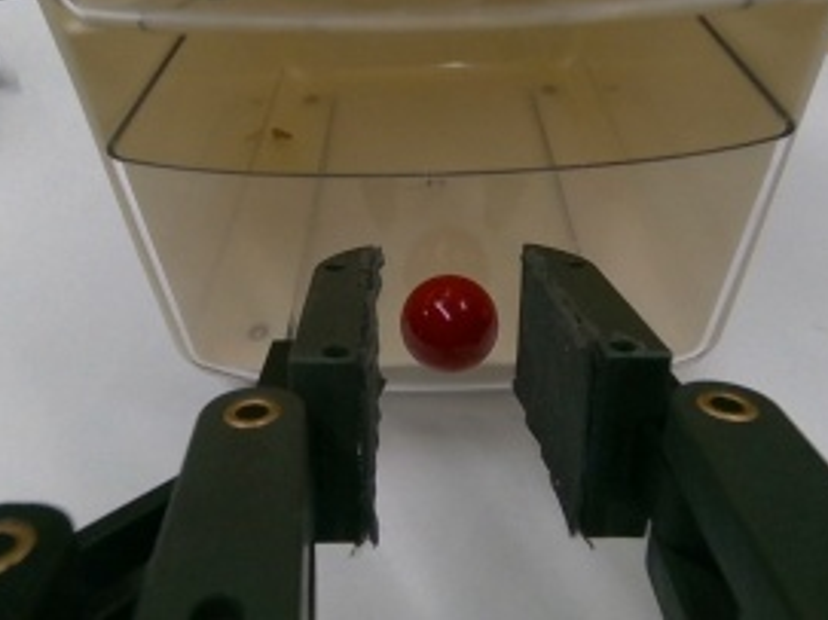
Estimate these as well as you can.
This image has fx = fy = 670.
Range to the red knob? 3.8 inches
Hey, how wide's the red knob? 0.6 inches
